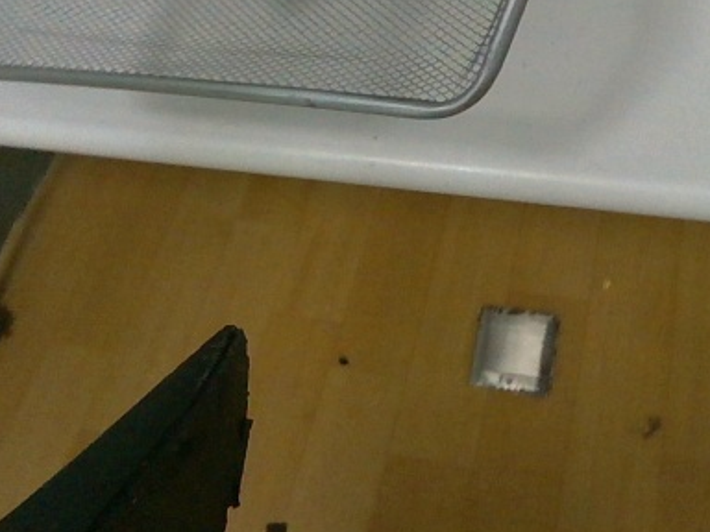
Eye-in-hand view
From this view, does the square floor plate at (516,350) appear wider than 5 cm? Format: JSON Answer: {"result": true}
Tell me which way the square floor plate at (516,350) should move sideways to be centred in the frame. Format: JSON Answer: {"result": "left"}
